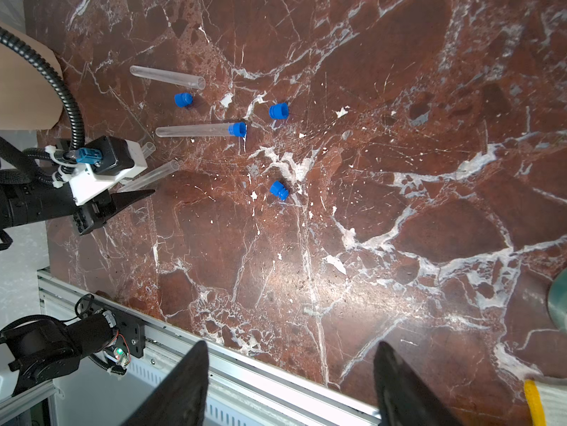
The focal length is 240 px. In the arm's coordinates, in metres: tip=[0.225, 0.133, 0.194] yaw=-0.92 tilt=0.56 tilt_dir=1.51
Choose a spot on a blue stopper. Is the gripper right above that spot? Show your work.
Blue stopper: pixel (237, 129)
Where the gripper would land: (364, 246)
Error right in the image ≈ -0.156 m
Error up in the image ≈ 0.127 m
Image right, in the arm's axes = (cos(yaw), sin(yaw)) = (cos(-0.92), sin(-0.92)) = (0.606, -0.796)
Image up, in the arm's axes = (-sin(yaw), cos(yaw)) = (0.796, 0.606)
Move = error right * image right + error up * image up = -0.156 * (0.606, -0.796) + 0.127 * (0.796, 0.606) = (0.007, 0.201) m
Goal = tip + move = (0.225, 0.133) + (0.007, 0.201) = (0.232, 0.334) m
Distance to move = sqrt(0.007^2 + 0.201^2) = 0.201 m
Lined up (within 0.02 m)? 0.201 >= 0.02, so no
